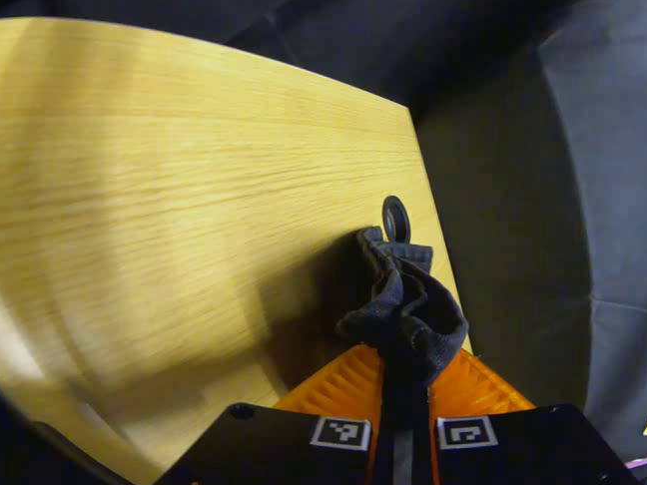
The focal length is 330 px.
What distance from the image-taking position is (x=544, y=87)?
0.25 m

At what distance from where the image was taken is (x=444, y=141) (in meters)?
0.36

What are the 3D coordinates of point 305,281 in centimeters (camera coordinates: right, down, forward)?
(-1.1, 2.6, 18.6)

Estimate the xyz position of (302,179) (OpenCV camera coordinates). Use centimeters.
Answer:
(-1.4, -4.4, 19.5)

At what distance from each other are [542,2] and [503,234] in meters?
0.34

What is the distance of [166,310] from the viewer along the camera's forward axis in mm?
114

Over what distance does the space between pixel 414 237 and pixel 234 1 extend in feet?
1.40

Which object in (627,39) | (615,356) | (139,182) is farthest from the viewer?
(615,356)

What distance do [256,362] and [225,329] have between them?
0.03 m

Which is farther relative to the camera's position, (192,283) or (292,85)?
(292,85)

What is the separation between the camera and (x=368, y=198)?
0.863 ft

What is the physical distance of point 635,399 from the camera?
0.27 meters

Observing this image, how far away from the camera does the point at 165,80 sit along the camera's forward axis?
4.58 inches

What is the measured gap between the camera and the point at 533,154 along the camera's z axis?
0.939 feet

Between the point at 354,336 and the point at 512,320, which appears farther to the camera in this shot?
the point at 512,320

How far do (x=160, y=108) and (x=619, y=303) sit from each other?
1.627ft

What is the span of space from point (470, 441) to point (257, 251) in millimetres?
131

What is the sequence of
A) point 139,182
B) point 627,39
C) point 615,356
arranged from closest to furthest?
point 139,182
point 627,39
point 615,356

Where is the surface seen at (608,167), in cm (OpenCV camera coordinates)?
(30.6, -8.7, 23.6)

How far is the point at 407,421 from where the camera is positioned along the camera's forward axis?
3.00 inches

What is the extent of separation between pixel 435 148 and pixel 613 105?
0.24 meters

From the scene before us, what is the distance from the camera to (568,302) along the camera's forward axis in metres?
0.32

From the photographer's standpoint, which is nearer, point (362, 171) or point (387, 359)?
point (387, 359)
